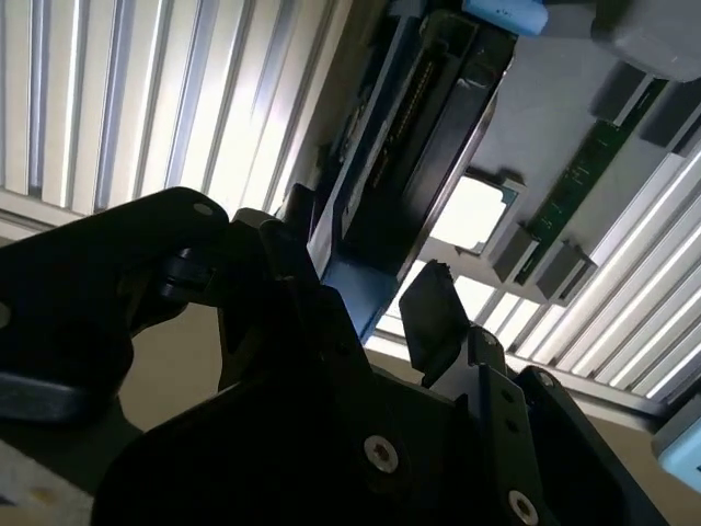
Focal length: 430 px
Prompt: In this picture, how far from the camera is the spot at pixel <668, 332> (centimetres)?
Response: 34.0 centimetres

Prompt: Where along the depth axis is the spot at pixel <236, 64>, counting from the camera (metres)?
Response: 0.238 metres

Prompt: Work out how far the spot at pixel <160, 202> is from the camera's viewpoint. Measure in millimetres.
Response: 94 millimetres

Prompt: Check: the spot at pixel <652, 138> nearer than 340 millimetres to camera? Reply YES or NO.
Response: YES

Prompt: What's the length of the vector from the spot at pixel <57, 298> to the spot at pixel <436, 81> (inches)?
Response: 3.5 inches

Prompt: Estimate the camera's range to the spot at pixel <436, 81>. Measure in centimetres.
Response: 10.3 centimetres

